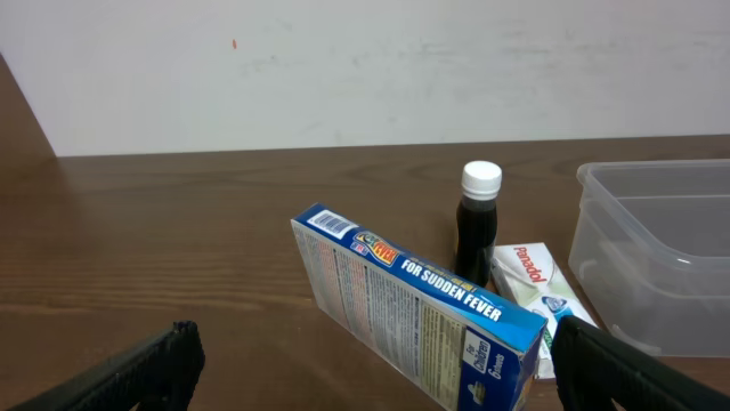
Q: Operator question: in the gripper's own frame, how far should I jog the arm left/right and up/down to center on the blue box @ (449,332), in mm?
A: right: 44mm, down: 75mm
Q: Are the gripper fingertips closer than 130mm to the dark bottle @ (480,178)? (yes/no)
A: no
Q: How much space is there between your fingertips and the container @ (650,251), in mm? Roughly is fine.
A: 216mm
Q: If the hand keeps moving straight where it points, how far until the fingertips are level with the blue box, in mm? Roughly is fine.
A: 77mm
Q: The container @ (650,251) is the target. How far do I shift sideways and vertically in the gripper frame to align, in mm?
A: right: 173mm, down: 51mm
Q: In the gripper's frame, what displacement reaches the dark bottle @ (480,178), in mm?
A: right: 86mm, down: 33mm, forward: 191mm
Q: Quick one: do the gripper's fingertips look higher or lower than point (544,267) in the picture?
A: lower
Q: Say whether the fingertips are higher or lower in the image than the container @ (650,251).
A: lower
